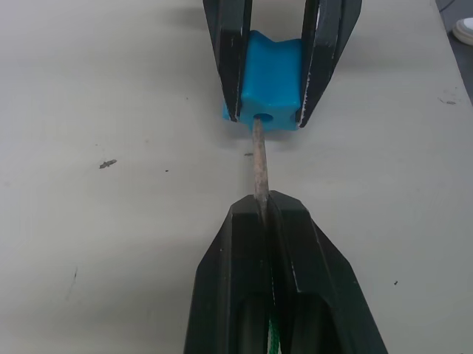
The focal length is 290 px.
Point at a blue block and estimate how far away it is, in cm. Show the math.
Position in the image: (271, 77)
Edge pixels: (267, 130), (276, 42)
Apparent size = sqrt((276 - 267)^2 + (130 - 42)^2) = 88 px
Physical size: about 3.2 cm
Depth = focal length * physical size / apparent size = 290 * 3.2 / 88 = 10.5 cm
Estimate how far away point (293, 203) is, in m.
0.081
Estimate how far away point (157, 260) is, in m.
0.104
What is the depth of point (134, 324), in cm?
9.6
